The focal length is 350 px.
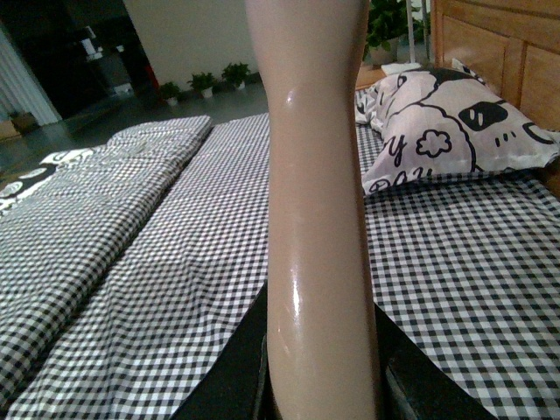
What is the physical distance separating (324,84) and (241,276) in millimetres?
665

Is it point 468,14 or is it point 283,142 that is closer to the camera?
point 283,142

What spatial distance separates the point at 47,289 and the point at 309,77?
0.859m

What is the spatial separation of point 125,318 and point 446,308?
1.966ft

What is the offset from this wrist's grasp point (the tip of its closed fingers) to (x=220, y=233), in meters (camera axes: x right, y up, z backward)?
(-0.162, -0.026, -0.787)

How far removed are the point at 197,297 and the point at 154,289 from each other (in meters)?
0.118

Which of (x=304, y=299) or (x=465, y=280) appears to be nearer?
(x=304, y=299)

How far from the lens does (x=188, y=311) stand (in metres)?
0.679

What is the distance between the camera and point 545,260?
562 mm

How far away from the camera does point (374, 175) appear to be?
30.61 inches

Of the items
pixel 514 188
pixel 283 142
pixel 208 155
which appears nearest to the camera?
pixel 283 142

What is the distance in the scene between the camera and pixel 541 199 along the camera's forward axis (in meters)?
0.681

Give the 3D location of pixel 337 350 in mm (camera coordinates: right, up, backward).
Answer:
(11, -27, -68)

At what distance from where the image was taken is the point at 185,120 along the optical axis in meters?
1.661

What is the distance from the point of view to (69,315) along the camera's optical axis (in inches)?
28.96

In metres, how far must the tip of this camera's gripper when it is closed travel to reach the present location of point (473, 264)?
0.594

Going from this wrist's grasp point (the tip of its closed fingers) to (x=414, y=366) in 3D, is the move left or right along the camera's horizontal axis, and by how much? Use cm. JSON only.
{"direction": "right", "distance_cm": 2.1}

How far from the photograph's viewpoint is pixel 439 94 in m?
0.783

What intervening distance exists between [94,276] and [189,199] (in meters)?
0.367

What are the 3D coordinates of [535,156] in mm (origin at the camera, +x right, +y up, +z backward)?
(494, 113, -670)

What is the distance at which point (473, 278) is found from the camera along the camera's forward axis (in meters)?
0.572

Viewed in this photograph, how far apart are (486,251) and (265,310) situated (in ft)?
2.109

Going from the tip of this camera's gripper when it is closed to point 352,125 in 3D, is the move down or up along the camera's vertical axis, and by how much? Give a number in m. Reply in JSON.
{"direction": "up", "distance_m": 0.046}

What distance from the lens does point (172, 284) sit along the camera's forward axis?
756mm

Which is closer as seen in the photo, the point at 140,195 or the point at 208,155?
the point at 140,195

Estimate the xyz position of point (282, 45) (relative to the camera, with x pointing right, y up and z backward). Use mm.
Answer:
(0, 47, -96)

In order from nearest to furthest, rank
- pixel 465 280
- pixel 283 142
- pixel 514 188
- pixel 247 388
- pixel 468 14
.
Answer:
pixel 247 388 < pixel 283 142 < pixel 465 280 < pixel 514 188 < pixel 468 14
